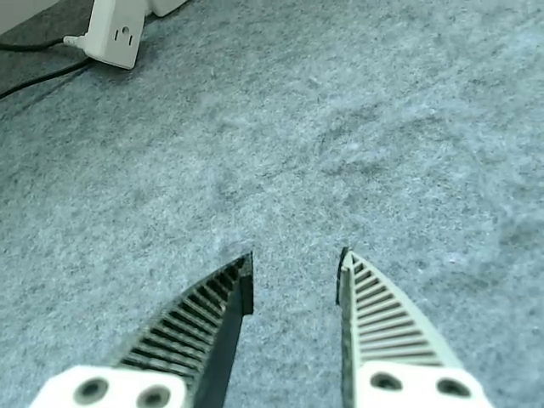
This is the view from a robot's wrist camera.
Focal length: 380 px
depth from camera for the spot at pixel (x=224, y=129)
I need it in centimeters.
about 23.1 cm
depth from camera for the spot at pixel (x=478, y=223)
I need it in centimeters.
about 16.8 cm
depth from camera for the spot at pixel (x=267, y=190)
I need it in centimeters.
about 20.4 cm
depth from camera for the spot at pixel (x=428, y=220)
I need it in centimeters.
about 17.5 cm
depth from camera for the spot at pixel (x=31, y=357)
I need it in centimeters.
about 19.2 cm
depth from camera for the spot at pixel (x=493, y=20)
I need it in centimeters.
about 21.9 cm
